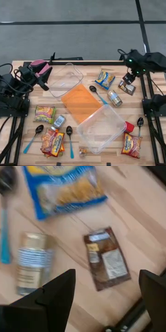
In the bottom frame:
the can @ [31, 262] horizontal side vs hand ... Left
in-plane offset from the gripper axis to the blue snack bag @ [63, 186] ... 6 cm left / 7 cm up
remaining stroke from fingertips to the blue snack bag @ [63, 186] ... 19 cm
